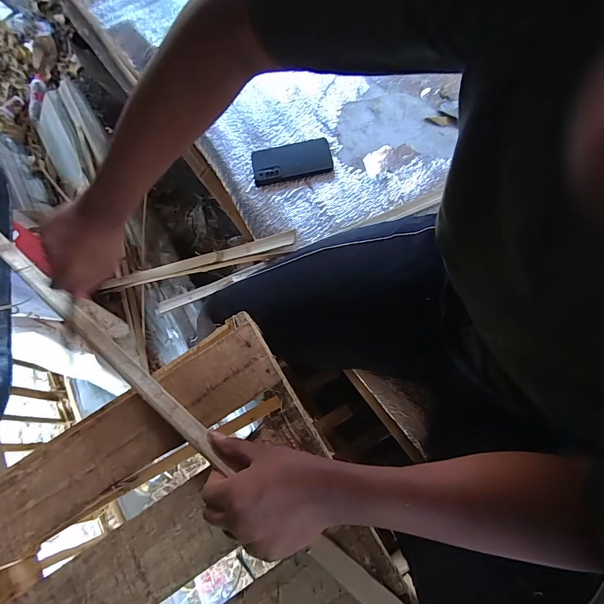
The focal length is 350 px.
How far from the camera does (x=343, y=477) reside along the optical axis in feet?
1.101

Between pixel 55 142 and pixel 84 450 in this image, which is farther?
pixel 55 142

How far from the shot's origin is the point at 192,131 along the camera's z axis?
401 millimetres

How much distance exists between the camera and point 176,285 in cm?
110.5

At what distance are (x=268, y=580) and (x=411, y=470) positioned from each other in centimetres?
17.4

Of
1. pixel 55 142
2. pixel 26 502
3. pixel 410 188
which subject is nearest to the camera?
pixel 26 502

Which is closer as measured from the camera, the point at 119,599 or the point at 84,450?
the point at 119,599

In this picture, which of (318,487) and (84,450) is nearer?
(318,487)

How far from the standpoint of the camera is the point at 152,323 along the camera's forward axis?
1152 mm

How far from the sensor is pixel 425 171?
2.231ft

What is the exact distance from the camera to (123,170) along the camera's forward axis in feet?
1.325

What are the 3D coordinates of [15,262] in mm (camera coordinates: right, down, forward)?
(-411, -57, 505)

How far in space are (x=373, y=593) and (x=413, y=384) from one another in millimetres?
298

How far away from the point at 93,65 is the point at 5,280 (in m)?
0.851

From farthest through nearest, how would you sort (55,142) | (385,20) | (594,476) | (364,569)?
1. (55,142)
2. (364,569)
3. (594,476)
4. (385,20)

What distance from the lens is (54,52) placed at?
1.661 meters

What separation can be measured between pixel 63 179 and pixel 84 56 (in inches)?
18.86

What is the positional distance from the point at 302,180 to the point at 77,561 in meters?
0.656

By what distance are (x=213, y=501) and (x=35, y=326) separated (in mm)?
713

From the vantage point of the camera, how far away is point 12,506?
1.299 ft

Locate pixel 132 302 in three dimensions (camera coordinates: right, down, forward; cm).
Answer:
(-53.8, 0.1, 111.2)

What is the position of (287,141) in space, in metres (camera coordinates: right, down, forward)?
(-0.030, -0.333, 0.726)

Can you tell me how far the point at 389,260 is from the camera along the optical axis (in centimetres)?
48.7
